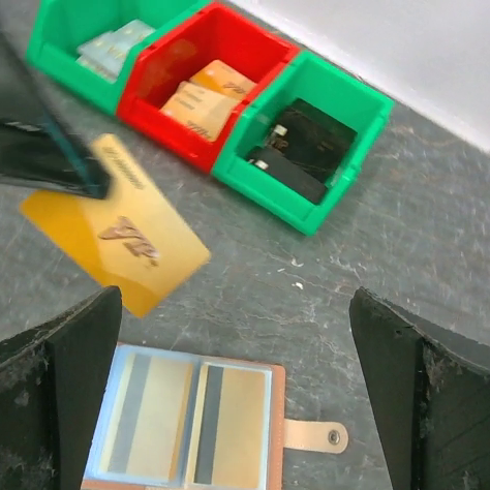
How far does the arm still need to advance before the fingertips are even with the card holder at (192, 424) in centimeters?

roughly 1.2 centimetres

How far does the arm still need to advance before the fingertips are even with the tan credit card at (128, 238) in centimeters?

roughly 5.0 centimetres

Would a move to the left bring the gripper in line with the card holder at (192, 424)?

yes

Where is the tan credit card at (128, 238) left-right relative to the gripper fingers, and how far in centimeters?

5.2 centimetres left

